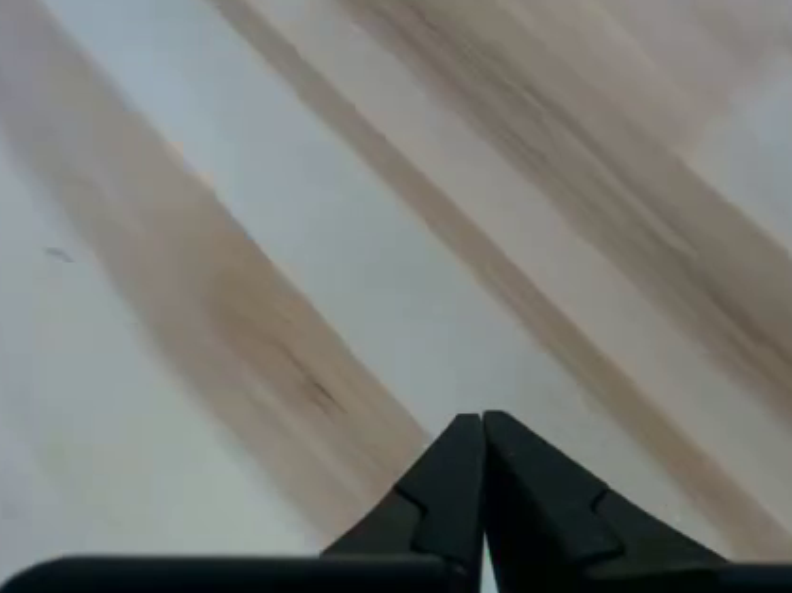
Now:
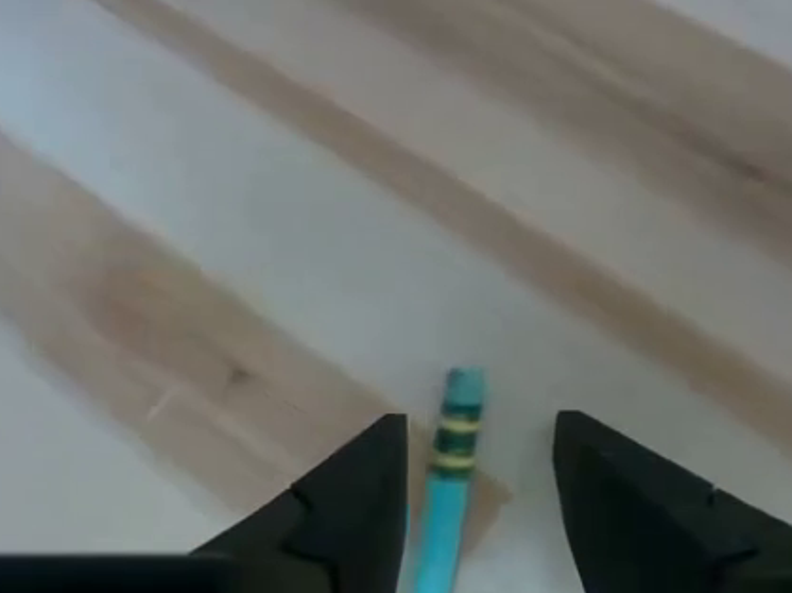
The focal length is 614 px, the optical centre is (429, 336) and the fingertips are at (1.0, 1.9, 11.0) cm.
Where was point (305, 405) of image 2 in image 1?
[357, 419]
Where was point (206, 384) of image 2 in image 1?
[282, 387]
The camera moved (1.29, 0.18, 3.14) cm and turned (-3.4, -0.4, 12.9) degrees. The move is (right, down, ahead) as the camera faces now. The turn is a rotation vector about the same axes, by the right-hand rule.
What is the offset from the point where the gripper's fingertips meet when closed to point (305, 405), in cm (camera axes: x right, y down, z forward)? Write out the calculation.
In image 1: (357, 419)
Lens distortion: small
Without the rotation = (357, 419) rotated by (3.4, 0.4, -12.9) degrees = (378, 396)
Disparity in x = 378 - 305 = 73 px
Pixels from centre = 378 - 429 = -51 px
Depth = (focal length × move right - pixels from centre × move ahead) / disparity = (614 × 1.29 - (-51) × 3.14) / 73 = (792.06 - (-160.14)) / 73 = 952.2 / 73 = 13.0 cm
Right of the camera = (x - centre x) × depth / focal length = (305 - 429) × 13.0 / 614 = -2.6 cm
Down from the camera = (y - centre y) × depth / focal length = (405 - 336) × 13.0 / 614 = 1.5 cm
From the fingertips = (right, down, depth) - fingertips = (-2.6, 1.5, 13.0) - (1.0, 1.9, 11.0) = (-3.6, -0.4, 2.0) cm
Between the fingers? no
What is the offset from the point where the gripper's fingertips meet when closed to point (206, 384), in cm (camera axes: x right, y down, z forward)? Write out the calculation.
In image 1: (282, 387)
Lens distortion: small
Without the rotation = (282, 387) rotated by (3.4, 0.4, -12.9) degrees = (298, 382)
Disparity in x = 298 - 206 = 92 px
Pixels from centre = 298 - 429 = -131 px
Depth = (focal length × move right - pixels from centre × move ahead) / disparity = (614 × 1.29 - (-131) × 3.14) / 92 = (792.06 - (-411.34)) / 92 = 1203.4 / 92 = 13.1 cm
Right of the camera = (x - centre x) × depth / focal length = (206 - 429) × 13.1 / 614 = -4.8 cm
Down from the camera = (y - centre y) × depth / focal length = (384 - 336) × 13.1 / 614 = 1.0 cm
From the fingertips = (right, down, depth) - fingertips = (-4.8, 1.0, 13.1) - (1.0, 1.9, 11.0) = (-5.8, -0.9, 2.1) cm
Between the fingers? no
